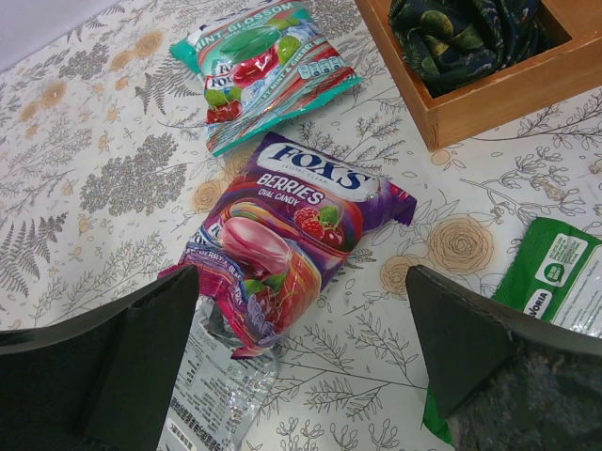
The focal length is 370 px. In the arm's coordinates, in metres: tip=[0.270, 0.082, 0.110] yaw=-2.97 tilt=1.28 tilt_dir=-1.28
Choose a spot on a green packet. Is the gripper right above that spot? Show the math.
Green packet: pixel (552, 281)
Where the gripper would land: (361, 314)
Offset right in the picture ≈ 0.108 m
Offset up in the picture ≈ 0.010 m
Picture right, in the arm's axes = (cos(yaw), sin(yaw)) = (cos(-2.97), sin(-2.97)) = (-0.985, -0.171)
Picture up, in the arm's axes = (-sin(yaw), cos(yaw)) = (0.171, -0.985)
Move = offset right × picture right + offset up × picture up = 0.108 × (-0.985, -0.171) + 0.010 × (0.171, -0.985) = (-0.105, -0.028) m
Goal = tip + move = (0.270, 0.082) + (-0.105, -0.028) = (0.165, 0.054) m
Length of the move = √((-0.105)² + (-0.028)²) = 0.109 m
Lined up (within 0.02 m)? 0.109 ≥ 0.02, so no
